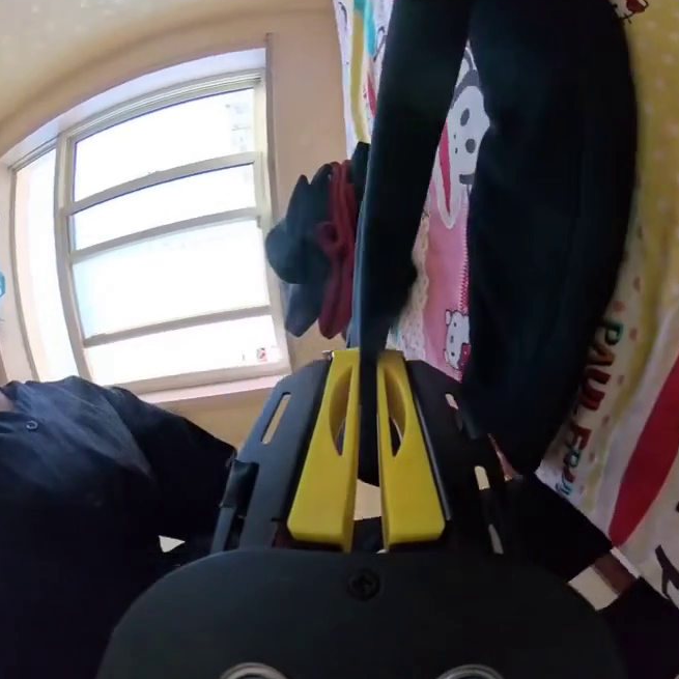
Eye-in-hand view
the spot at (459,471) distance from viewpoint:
6.6 cm
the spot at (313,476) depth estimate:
6.9 cm
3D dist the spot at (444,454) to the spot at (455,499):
1.4 cm
